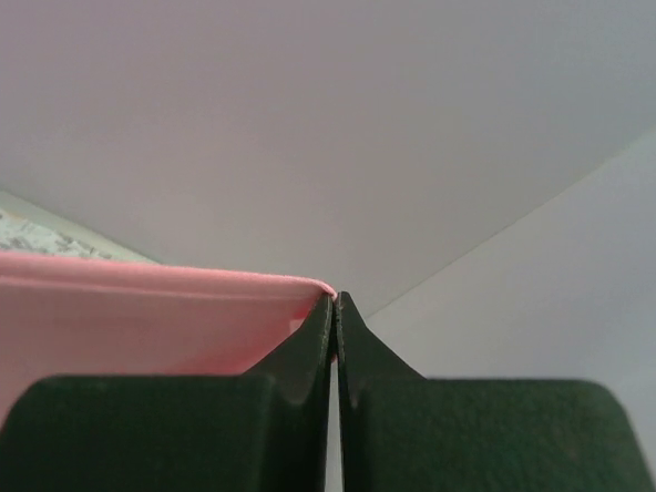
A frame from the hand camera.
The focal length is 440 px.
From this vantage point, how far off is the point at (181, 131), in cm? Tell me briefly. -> Approximately 52.1 cm.
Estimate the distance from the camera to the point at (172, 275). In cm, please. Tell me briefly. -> Close to 14.9 cm.
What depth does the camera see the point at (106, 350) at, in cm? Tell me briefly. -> About 15.8 cm.
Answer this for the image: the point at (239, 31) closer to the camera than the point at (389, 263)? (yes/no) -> yes
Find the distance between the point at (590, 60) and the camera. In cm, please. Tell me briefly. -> It's about 42.1 cm away.
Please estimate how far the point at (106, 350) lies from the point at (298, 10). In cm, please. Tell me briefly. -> About 37.1 cm.
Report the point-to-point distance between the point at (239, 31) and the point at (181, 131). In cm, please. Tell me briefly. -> Straight line: 14.7 cm.
